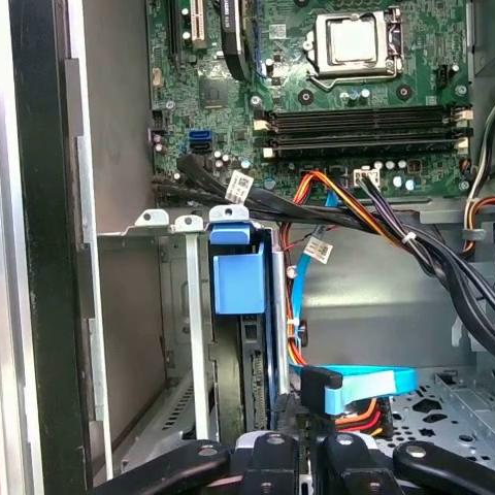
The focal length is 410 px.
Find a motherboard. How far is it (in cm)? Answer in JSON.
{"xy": [281, 90], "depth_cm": 31.5}
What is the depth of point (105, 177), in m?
0.23
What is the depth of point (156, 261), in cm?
32.9
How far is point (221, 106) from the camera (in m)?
0.32
